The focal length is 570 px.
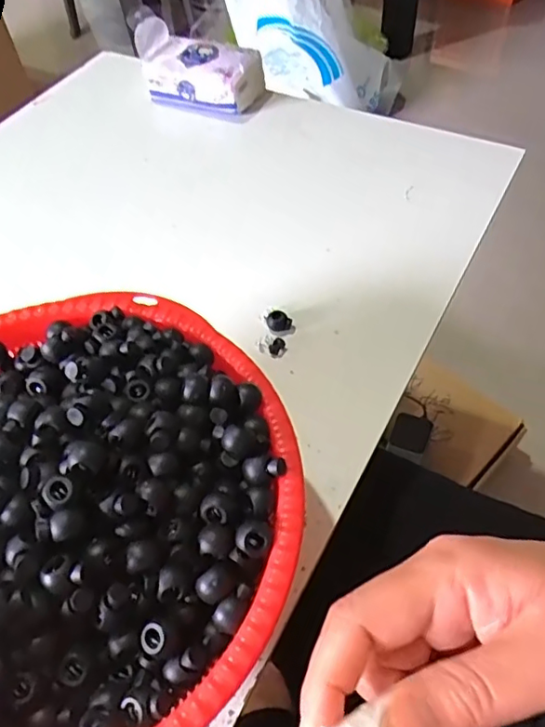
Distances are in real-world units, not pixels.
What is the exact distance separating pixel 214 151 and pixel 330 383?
340 millimetres

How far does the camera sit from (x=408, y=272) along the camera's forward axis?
0.663 meters

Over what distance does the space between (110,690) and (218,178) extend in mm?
536

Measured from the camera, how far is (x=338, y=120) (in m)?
0.547

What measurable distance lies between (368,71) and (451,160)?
33.47 inches

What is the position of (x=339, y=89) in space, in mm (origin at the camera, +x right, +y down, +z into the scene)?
(145, -590, 1225)

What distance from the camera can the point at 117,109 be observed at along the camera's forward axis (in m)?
0.611

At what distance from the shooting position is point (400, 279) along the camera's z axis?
0.674m

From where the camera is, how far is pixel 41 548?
222mm

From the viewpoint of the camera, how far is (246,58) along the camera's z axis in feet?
1.809

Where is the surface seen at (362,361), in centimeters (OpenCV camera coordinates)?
(6.4, -0.2, 40.3)

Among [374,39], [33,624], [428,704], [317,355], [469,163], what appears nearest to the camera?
[428,704]

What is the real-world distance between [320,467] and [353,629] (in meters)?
0.177

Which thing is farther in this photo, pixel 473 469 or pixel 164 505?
pixel 473 469

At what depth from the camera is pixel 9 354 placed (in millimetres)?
318

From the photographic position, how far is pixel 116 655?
0.748 feet

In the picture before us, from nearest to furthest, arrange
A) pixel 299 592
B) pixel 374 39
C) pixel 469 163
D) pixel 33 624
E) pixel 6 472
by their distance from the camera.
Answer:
pixel 33 624, pixel 6 472, pixel 299 592, pixel 469 163, pixel 374 39

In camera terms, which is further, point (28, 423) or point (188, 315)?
point (188, 315)

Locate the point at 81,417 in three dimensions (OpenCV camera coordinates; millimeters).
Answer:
(-84, 24, 250)

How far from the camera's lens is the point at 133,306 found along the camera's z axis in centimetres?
32.1

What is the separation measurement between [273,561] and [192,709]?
2.34 inches

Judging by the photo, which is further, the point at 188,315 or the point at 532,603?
the point at 188,315

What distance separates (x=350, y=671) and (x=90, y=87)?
626 mm
